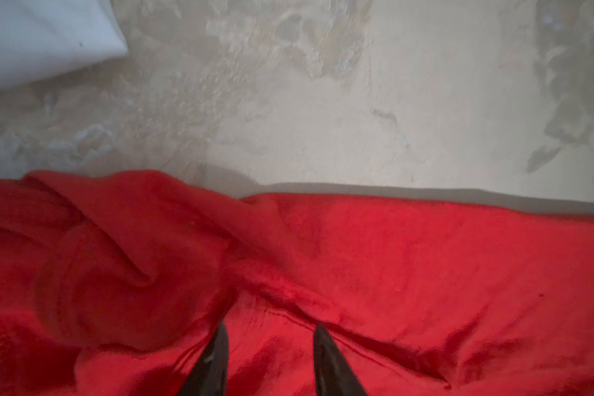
How far is it, along the gripper's heading, from the fingertips to the red cloth at (467, 303)? Give it in cm. Answer in JSON.
=> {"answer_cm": 5}
Relative to the gripper, how far over to the left or right is the red cloth at (467, 303)? Give it in cm. Answer in JSON. Use signs: + is right.
=> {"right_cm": 14}
